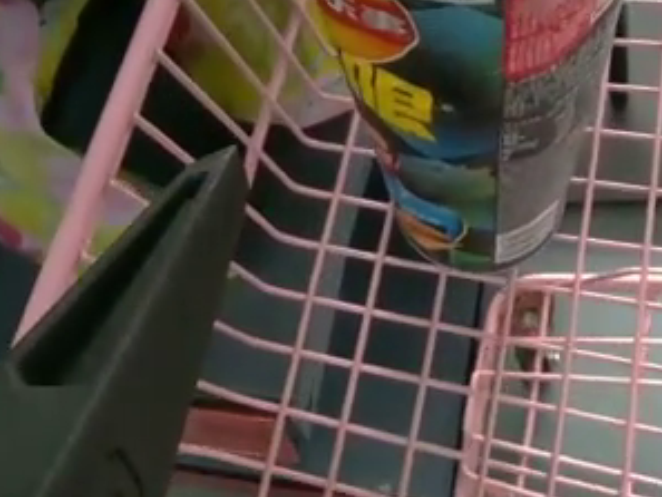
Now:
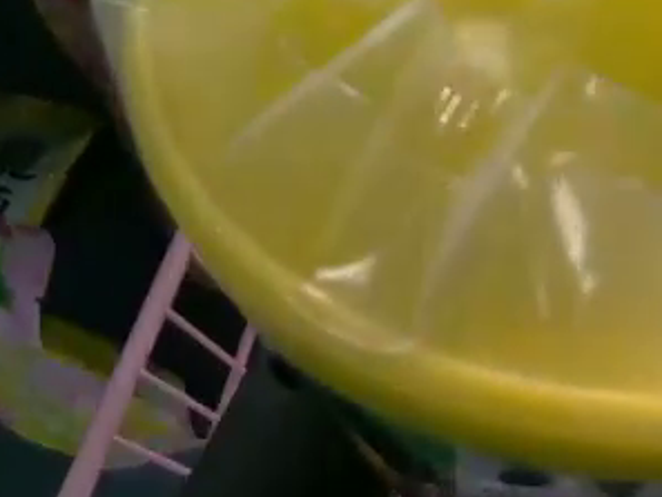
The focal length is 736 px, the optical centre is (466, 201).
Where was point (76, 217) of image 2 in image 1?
[91, 63]
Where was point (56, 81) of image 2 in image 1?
out of view
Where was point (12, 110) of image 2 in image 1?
out of view
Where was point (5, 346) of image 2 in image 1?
[8, 140]
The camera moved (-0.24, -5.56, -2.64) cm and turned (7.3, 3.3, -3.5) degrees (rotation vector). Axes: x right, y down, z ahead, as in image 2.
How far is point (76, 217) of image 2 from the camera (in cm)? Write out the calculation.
In image 1: (91, 63)
Lens distortion: small
With the camera's turn undone = (91, 63) rotated by (-7.3, -3.3, 3.5) degrees = (50, 131)
Disparity in y = 131 - 217 = -86 px
Pixels from centre = 131 - 201 = -70 px
Depth = (focal length × move down - pixels from centre × move ahead) / disparity = (736 × (-5.56) - (-70) × (-2.64)) / (-86) = (-4092.16 - 184.8) / (-86) = -4276.96 / (-86) = 49.7 cm
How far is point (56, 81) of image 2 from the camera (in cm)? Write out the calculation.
In image 1: out of view, so can't triangulate
Depth ≈ 51.1 cm
